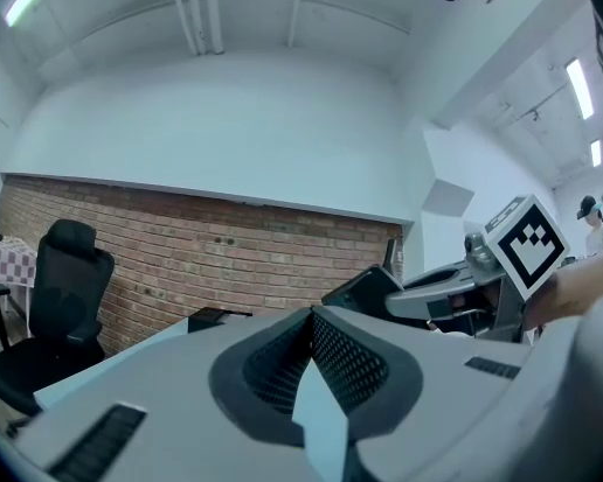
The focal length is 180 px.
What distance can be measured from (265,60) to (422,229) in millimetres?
1773

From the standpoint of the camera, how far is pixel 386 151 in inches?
39.81

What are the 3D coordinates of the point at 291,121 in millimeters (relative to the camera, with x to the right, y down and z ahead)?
(-70, -731, 937)

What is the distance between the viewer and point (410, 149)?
96.0 cm

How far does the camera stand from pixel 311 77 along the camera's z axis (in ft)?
3.41

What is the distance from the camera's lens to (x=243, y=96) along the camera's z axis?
0.92 metres

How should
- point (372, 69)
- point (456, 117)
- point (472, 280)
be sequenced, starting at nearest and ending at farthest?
point (472, 280)
point (456, 117)
point (372, 69)

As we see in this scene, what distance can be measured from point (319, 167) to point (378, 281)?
2.780 ft

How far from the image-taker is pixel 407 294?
0.550ft

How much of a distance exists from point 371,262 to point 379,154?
697mm

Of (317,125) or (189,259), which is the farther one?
(317,125)

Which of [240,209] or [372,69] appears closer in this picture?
[240,209]

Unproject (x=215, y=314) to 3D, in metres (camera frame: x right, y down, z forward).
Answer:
(-0.393, 0.343, 0.753)

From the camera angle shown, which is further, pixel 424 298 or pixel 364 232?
pixel 364 232

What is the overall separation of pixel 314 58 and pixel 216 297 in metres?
2.02

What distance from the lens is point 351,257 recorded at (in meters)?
1.00

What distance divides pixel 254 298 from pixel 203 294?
0.875 ft

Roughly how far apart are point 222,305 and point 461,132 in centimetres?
259.0

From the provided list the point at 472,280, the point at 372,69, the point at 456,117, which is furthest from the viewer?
the point at 372,69

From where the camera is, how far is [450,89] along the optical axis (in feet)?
2.15

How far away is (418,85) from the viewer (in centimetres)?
91.6

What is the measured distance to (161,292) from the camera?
2.705 ft

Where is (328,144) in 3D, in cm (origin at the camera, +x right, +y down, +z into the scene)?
(16.1, -58.1, 94.8)
